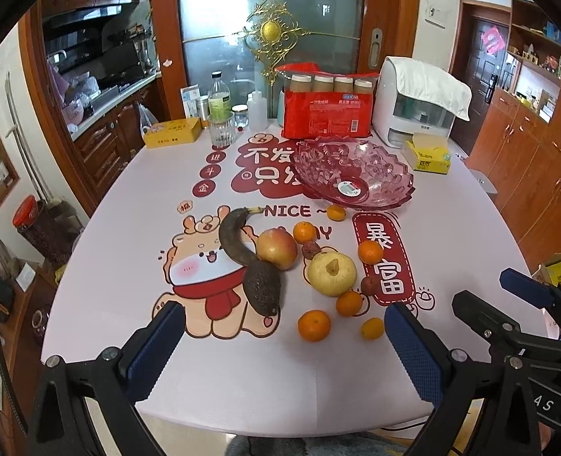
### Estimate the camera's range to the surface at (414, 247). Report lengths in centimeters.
41.5

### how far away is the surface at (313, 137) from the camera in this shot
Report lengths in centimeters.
66.5

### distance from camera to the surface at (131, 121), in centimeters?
146.4

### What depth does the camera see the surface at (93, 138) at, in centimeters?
106.9

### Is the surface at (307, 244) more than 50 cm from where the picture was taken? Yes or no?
No.

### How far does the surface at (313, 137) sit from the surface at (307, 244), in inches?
16.1

